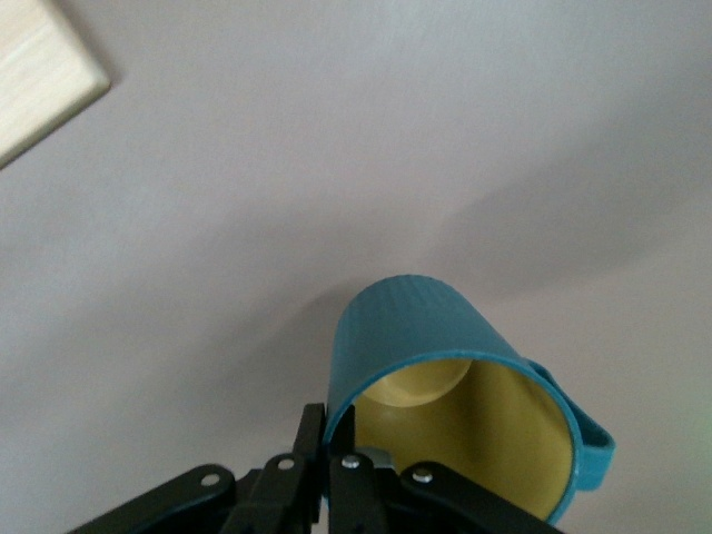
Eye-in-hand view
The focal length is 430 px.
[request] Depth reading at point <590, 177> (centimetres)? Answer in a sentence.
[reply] It's about 29.7 centimetres away.
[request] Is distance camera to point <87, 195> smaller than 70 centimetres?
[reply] yep
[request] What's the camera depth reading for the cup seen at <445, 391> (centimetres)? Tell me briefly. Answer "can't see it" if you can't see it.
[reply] 22.5 centimetres, roughly.
